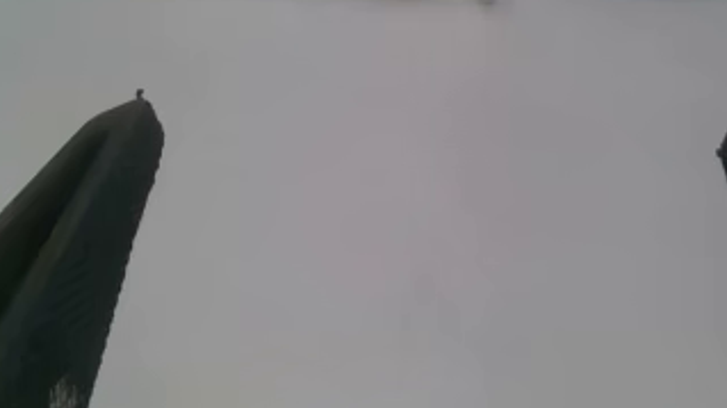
Prompt: Between the spot at (399, 3) and the spot at (680, 352), which is at greater depth?
1) the spot at (680, 352) 2) the spot at (399, 3)
Response: 2

Prompt: Let me know the depth of the spot at (493, 147).
1) 0.540 m 2) 0.360 m
Response: 2

Prompt: Depth reading at the spot at (680, 176)?
1) 0.349 m 2) 0.669 m 3) 2.459 m 4) 1.283 m
Response: 1

Prompt: Guess how far the spot at (691, 340) is from the lens.
1) 0.169 m 2) 0.282 m 3) 0.470 m 4) 0.101 m
Response: 2

Prompt: In this photo, does the spot at (137, 361) lie less than 0.2 m from the point the shot was taken from?
1) No 2) Yes
Response: 1

Prompt: Camera-to-spot at (518, 333) range?
1) 0.280 m 2) 0.129 m
Response: 1

